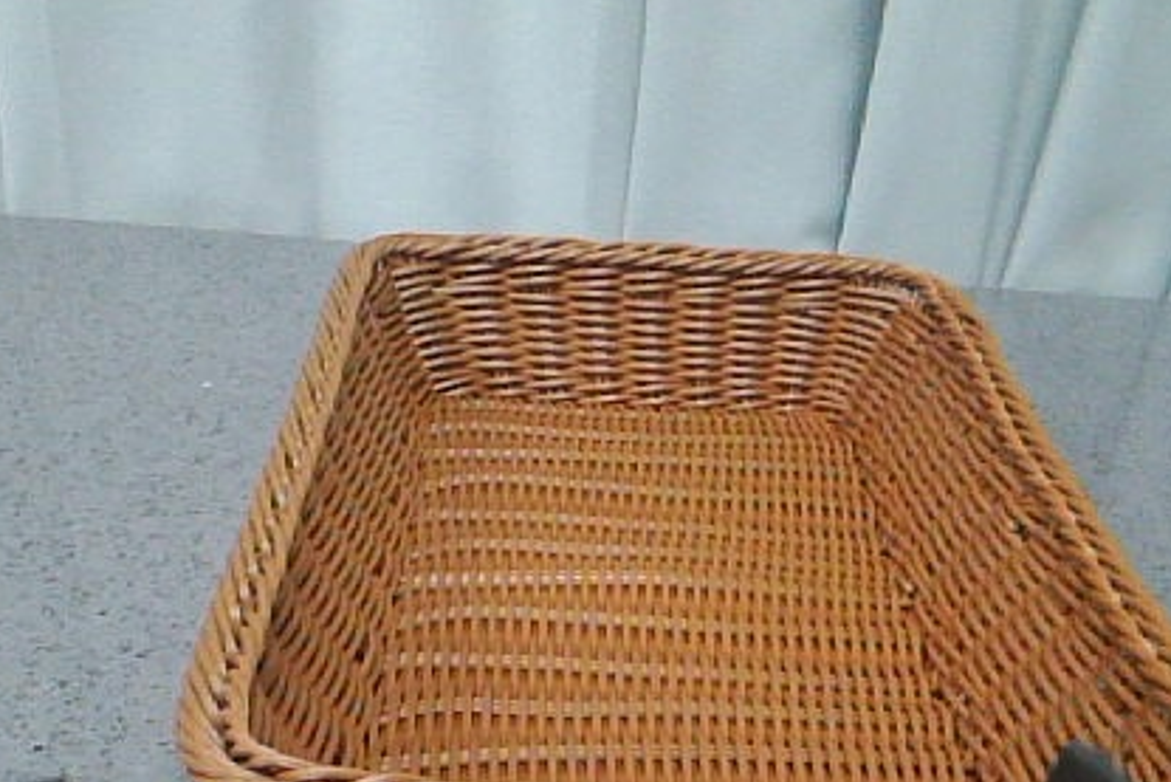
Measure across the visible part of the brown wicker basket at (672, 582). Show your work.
True span ≈ 23.9 cm
Edge pixels: (225, 583), (1142, 588)
Apparent span = √((1142 − 225)² + (588 − 583)²) = 917 px
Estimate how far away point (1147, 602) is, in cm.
36.5
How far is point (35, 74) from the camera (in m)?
0.680
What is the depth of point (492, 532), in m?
0.476
